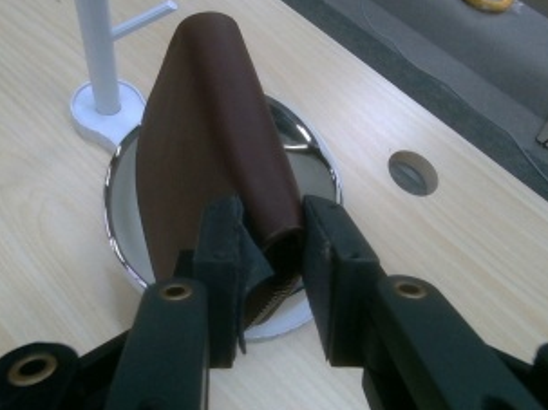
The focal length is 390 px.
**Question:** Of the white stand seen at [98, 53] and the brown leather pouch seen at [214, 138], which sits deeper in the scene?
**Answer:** The white stand

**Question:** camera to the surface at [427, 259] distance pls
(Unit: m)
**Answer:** Roughly 0.332 m

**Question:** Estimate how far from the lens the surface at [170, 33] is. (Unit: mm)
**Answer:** Roughly 381 mm

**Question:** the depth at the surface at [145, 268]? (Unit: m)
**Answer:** Roughly 0.205 m

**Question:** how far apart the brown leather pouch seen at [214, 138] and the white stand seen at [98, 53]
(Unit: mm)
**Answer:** Roughly 196 mm

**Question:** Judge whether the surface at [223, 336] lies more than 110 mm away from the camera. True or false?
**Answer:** False

